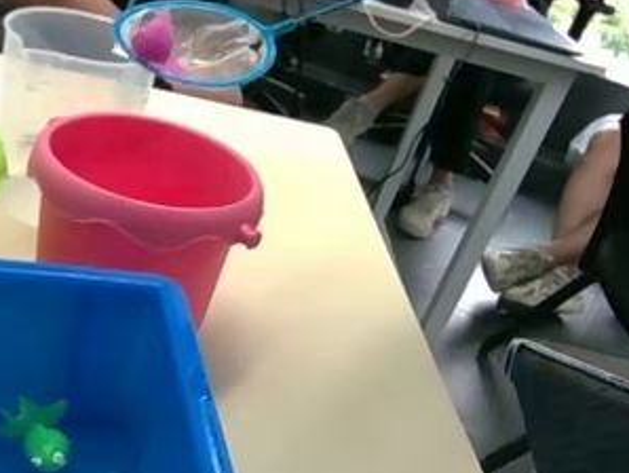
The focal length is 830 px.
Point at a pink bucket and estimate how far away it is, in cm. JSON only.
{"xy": [142, 212], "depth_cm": 35.0}
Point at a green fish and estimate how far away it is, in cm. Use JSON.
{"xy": [34, 423], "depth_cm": 32.3}
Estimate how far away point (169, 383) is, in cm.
29.1
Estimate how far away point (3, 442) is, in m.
0.32
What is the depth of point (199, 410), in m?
0.27
